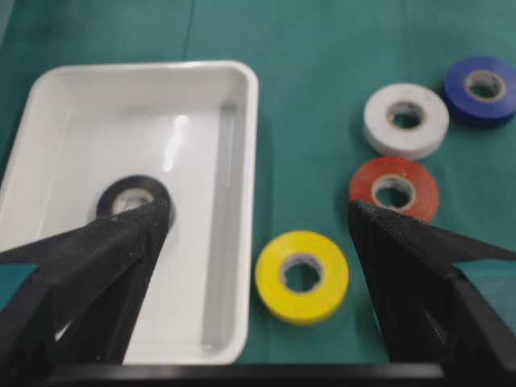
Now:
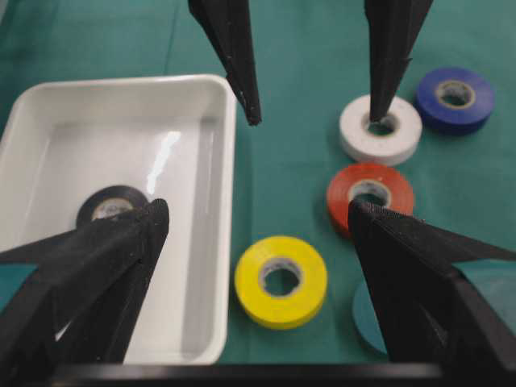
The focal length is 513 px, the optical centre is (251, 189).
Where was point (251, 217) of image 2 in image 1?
[271, 210]
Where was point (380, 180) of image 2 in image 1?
[404, 175]
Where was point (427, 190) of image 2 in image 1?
[452, 186]
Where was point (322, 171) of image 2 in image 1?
[345, 163]
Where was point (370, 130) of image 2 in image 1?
[395, 122]
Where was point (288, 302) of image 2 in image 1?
[308, 298]
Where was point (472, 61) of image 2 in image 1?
[502, 50]
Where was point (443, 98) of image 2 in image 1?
[471, 90]
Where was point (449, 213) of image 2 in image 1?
[474, 210]
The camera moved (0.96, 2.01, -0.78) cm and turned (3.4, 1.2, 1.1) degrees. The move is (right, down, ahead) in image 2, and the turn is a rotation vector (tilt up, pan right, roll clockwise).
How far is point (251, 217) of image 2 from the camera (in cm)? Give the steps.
Match in image 1: (271, 210)
Lens distortion: small
Without the rotation = (271, 210) rotated by (-3.4, -1.2, -1.1) degrees = (261, 240)
Disparity in y = 240 - 217 = 23 px
Pixels from centre = 240 - 189 = 51 px
Depth = (focal length * move down - pixels from centre * move ahead) / disparity = (513 * 2.01 - 51 * (-0.78)) / 23 = (1031.13 - (-39.78)) / 23 = 1070.91 / 23 = 46.6 cm
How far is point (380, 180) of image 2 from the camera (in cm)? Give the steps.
Match in image 1: (404, 175)
Lens distortion: small
Without the rotation = (404, 175) rotated by (-3.4, -1.2, -1.1) degrees = (392, 203)
Disparity in y = 203 - 180 = 23 px
Pixels from centre = 203 - 189 = 14 px
Depth = (focal length * move down - pixels from centre * move ahead) / disparity = (513 * 2.01 - 14 * (-0.78)) / 23 = (1031.13 - (-10.92)) / 23 = 1042.05 / 23 = 45.3 cm
